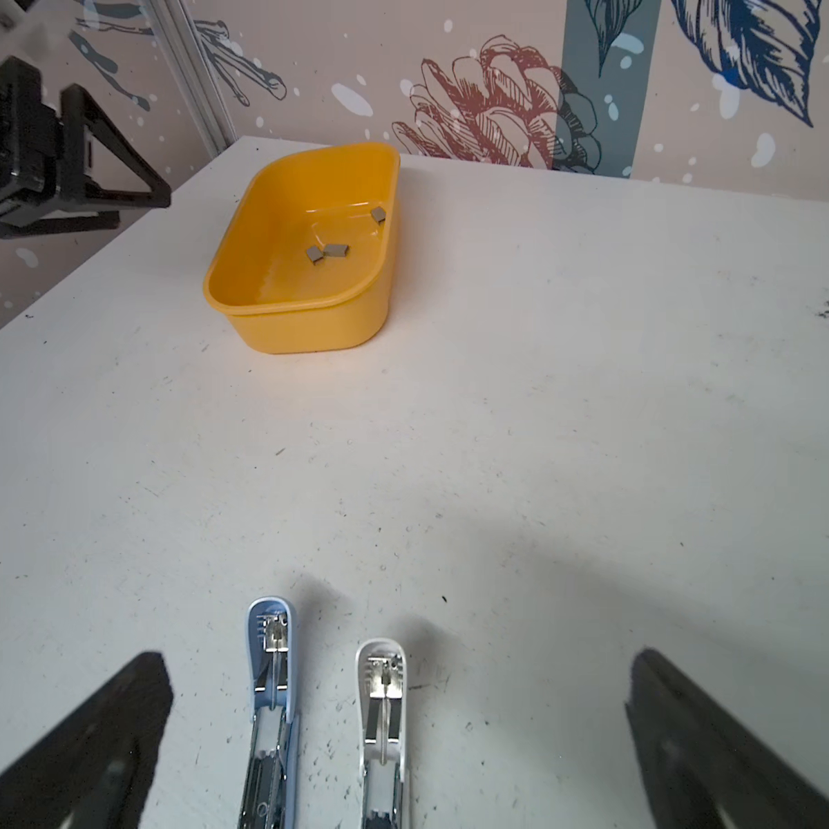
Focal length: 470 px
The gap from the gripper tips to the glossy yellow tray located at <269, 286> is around 45 cm.
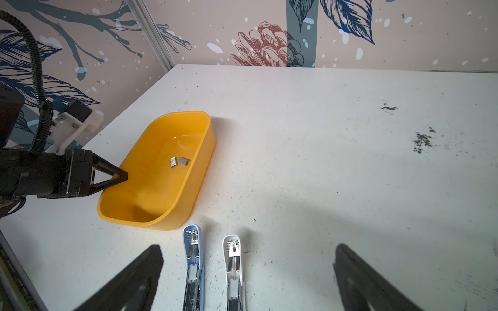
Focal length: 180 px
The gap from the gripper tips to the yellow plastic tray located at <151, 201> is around 34 cm.
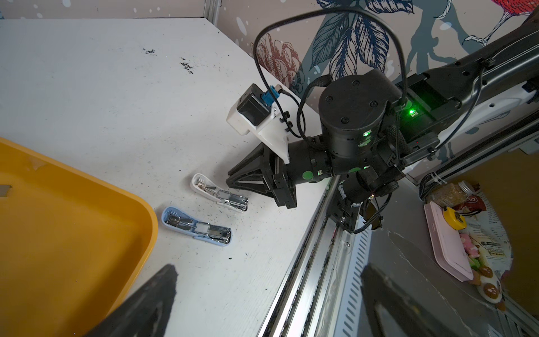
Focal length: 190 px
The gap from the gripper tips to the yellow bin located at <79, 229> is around 29 cm.
